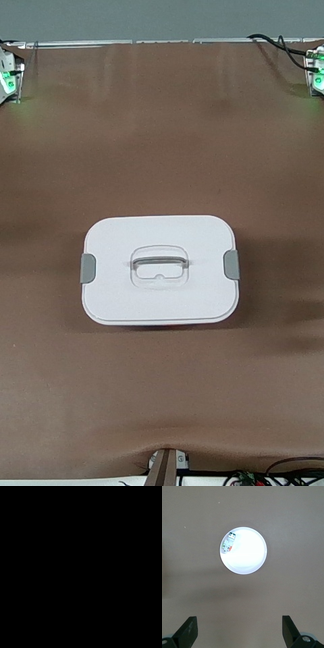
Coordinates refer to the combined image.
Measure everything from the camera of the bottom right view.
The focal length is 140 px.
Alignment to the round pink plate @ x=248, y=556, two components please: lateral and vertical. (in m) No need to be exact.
0.01 m right, 0.05 m up
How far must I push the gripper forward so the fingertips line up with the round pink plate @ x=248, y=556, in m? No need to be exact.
0.43 m
